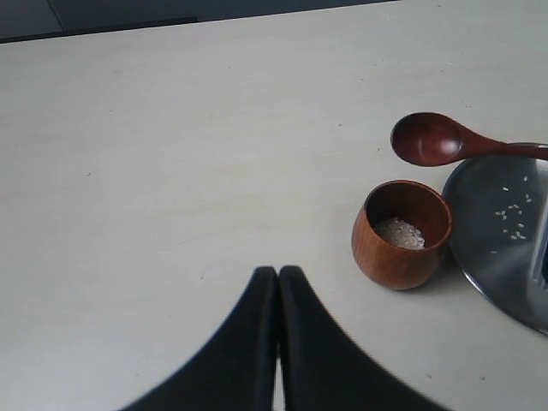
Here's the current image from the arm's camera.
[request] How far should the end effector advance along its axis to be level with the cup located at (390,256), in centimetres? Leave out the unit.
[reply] 18.5
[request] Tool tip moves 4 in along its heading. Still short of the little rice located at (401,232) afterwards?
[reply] Yes
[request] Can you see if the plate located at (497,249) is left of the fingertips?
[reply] No
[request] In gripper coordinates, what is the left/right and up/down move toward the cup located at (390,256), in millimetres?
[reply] right 89, then down 93
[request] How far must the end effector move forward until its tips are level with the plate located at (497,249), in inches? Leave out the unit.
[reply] 9.7
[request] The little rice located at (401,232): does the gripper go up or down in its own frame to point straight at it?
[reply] down
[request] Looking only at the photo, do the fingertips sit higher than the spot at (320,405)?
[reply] Yes
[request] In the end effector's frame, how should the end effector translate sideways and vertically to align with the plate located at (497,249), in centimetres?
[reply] right 20.7, then down 12.1
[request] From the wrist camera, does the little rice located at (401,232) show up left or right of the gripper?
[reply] right
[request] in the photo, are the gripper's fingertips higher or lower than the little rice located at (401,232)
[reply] Lower
